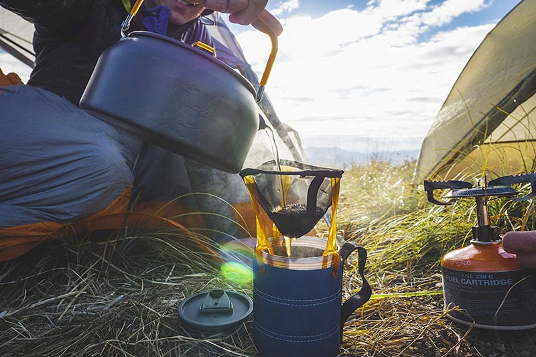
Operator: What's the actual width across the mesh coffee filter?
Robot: 10.0 centimetres
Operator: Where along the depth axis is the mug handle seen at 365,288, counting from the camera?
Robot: 49.8 centimetres
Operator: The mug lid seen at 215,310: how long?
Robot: 8.5 centimetres
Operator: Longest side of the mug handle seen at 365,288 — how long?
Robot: 10.6 centimetres
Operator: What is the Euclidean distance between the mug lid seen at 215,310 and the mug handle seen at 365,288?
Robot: 17.1 centimetres
